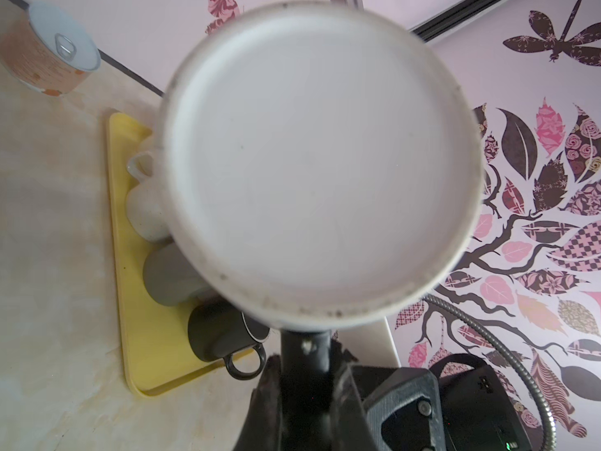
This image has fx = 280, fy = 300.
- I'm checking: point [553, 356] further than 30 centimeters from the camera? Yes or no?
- yes
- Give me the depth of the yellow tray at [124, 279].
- 34.8 centimeters
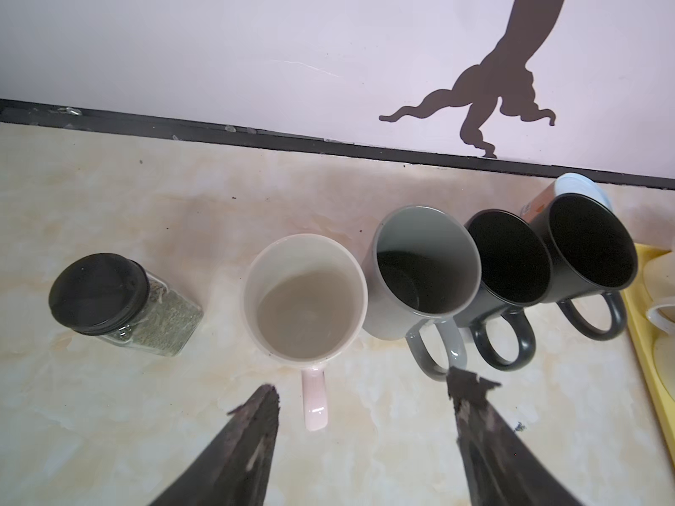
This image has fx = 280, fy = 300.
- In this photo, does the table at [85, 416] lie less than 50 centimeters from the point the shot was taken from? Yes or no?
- yes
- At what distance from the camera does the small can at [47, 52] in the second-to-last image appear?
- 29.6 centimeters
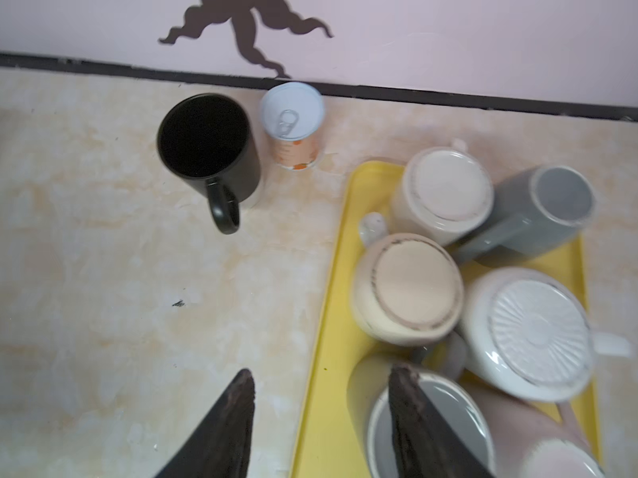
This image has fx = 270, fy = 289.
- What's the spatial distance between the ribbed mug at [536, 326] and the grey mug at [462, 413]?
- 9.3 centimeters
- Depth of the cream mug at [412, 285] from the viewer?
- 20.8 centimeters
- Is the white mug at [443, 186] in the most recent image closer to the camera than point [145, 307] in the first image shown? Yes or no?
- yes
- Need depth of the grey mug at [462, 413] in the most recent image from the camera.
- 16.8 centimeters
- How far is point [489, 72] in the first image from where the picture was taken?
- 64.5 centimeters
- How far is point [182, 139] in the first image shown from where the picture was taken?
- 6.6 centimeters
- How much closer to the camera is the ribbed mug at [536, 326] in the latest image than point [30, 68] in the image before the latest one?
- 11.6 centimeters
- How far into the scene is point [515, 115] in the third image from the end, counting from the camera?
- 62.1 centimeters
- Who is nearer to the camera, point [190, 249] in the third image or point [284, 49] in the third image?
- point [190, 249] in the third image
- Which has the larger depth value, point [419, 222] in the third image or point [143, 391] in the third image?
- point [143, 391] in the third image
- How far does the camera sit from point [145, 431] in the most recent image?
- 27.4 centimeters
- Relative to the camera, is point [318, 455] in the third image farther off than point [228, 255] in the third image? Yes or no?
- no
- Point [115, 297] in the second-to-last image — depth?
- 17.5 centimeters
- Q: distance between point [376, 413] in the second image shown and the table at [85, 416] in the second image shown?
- 22.8 centimeters
